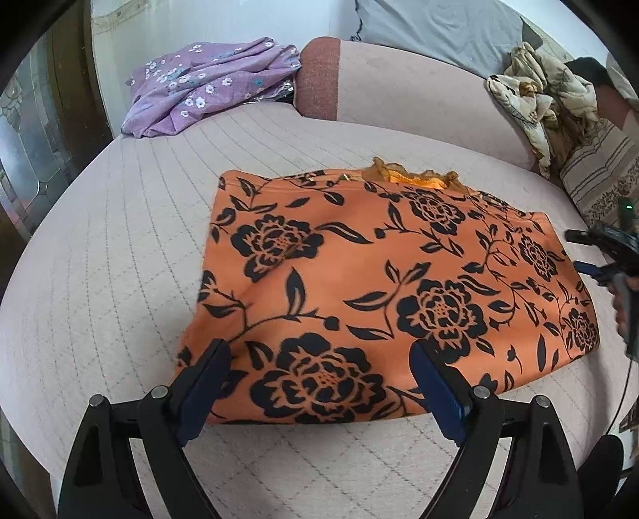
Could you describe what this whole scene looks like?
An orange cloth item with black flowers lies flat on a pale quilted surface, with black gripper jaws in front of it. Behind it are a crumpled purple floral cloth, a long bolster-like cushion and more pillows and fabric. Part of a person's hand and a black device show at the right edge.
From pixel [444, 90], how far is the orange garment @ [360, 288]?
50.8 centimetres
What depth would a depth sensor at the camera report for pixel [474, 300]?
17.2 centimetres
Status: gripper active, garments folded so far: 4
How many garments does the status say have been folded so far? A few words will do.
4 garments
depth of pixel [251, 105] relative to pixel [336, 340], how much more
28.2 centimetres
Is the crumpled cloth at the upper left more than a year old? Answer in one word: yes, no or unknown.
Unknown
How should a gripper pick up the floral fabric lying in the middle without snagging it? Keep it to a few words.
Pinch an edge gently, lift slowly
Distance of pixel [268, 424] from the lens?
13.5 centimetres
